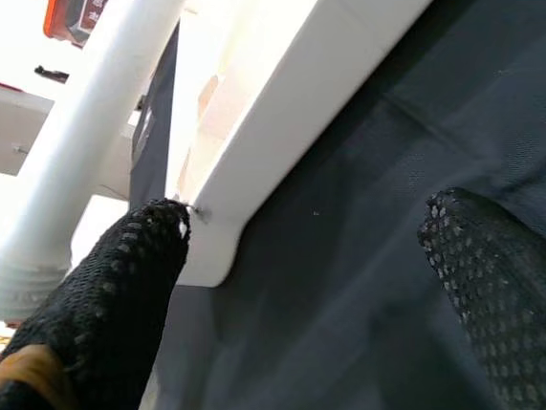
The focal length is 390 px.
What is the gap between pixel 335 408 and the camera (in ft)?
0.453

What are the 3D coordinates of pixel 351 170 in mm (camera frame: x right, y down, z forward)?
(31, -14, 156)

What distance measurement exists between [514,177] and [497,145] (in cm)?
1.1

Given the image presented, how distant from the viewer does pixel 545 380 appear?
0.192 feet

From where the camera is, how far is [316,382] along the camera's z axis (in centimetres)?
14.9

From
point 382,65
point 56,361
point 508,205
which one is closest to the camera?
point 56,361

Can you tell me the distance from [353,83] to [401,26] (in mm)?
26

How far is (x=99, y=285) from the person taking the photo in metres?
0.061

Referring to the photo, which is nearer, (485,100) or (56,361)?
(56,361)

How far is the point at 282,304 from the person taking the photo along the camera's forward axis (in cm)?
17.9

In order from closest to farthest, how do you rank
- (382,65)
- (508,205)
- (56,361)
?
(56,361) → (508,205) → (382,65)

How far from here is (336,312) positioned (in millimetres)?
148

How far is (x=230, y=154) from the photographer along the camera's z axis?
0.163 m

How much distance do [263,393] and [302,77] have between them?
5.41 inches

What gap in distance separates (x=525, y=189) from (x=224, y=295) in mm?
173

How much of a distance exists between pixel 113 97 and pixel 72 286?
122 millimetres

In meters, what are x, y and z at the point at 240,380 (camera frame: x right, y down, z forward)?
(-0.016, 0.088, 0.197)

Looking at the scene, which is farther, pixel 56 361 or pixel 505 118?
pixel 505 118

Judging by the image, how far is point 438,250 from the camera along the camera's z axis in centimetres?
9.1

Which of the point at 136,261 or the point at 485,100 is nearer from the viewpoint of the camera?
the point at 136,261

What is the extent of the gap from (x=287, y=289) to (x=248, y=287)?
0.122 ft

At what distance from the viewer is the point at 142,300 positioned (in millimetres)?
69

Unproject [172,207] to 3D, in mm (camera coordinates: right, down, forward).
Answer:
(-24, 1, 93)
